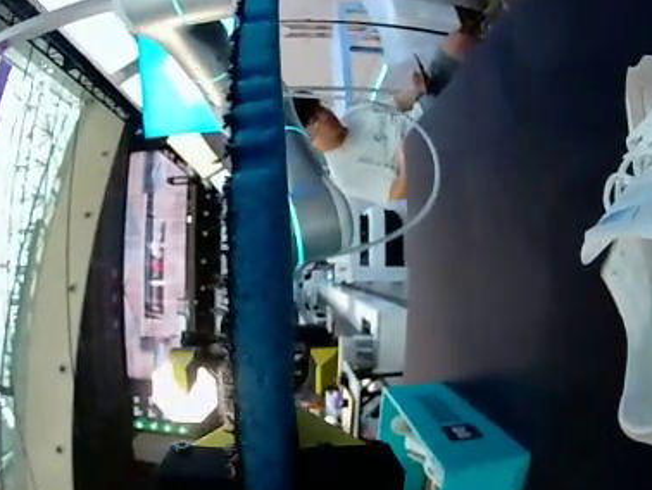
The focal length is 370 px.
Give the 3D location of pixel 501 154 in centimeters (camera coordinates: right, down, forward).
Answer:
(28.7, -14.9, 53.5)

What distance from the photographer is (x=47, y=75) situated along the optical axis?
11.954 feet

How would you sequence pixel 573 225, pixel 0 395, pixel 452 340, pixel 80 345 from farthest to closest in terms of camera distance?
pixel 80 345
pixel 0 395
pixel 452 340
pixel 573 225

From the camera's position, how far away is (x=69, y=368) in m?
4.457

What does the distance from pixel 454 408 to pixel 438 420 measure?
0.212 feet

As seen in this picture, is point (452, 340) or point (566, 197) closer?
point (566, 197)

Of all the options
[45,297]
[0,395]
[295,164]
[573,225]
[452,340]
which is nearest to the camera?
[573,225]

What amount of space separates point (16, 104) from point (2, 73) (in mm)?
3070

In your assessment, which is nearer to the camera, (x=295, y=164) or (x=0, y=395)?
(x=295, y=164)

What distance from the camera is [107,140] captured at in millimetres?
5382

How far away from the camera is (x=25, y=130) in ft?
11.734

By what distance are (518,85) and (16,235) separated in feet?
18.438

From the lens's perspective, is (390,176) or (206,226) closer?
(390,176)

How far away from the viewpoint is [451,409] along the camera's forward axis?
22.76 inches

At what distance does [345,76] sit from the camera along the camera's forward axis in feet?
7.210

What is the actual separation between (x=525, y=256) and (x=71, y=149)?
19.909ft

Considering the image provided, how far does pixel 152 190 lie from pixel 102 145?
129.3cm

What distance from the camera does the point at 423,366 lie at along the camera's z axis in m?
0.871

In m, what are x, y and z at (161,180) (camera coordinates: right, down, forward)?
(-3.011, -1.241, 6.203)

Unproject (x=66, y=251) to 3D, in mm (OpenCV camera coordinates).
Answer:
(-3988, 35, 4622)

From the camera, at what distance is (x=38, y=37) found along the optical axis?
9.888ft

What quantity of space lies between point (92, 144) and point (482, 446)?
21.097 ft

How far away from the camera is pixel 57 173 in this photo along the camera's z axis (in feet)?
14.320
